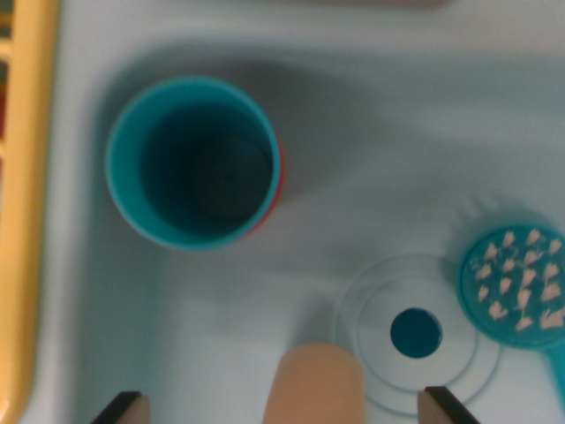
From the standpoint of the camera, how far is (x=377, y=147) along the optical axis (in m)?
0.193

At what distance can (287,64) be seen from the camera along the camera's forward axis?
152 millimetres

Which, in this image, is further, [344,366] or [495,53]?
[344,366]

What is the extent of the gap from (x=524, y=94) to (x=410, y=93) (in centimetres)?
3.3

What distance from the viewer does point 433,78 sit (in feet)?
0.502

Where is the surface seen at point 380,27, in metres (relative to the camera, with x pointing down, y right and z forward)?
(-0.046, 0.023, 0.132)

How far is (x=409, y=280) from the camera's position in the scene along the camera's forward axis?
195mm

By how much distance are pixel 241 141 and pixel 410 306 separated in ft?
0.279

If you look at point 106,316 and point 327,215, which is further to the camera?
point 327,215

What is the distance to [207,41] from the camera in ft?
0.458

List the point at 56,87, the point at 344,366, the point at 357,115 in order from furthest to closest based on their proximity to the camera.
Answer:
the point at 357,115, the point at 344,366, the point at 56,87

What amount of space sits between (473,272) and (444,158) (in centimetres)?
4.2

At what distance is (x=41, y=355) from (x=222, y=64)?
0.091 m

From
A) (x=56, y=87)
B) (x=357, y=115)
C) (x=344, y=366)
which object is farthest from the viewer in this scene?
(x=357, y=115)

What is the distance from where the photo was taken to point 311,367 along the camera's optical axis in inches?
6.62

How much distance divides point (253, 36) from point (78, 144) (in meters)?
0.051

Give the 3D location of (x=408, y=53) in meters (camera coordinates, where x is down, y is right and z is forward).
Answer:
(-0.041, 0.031, 0.137)

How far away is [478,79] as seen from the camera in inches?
5.97

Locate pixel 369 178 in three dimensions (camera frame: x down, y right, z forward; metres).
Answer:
(-0.014, 0.030, 0.194)

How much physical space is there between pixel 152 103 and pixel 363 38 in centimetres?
5.4

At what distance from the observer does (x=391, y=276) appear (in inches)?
7.70

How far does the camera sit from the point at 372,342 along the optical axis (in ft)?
0.646
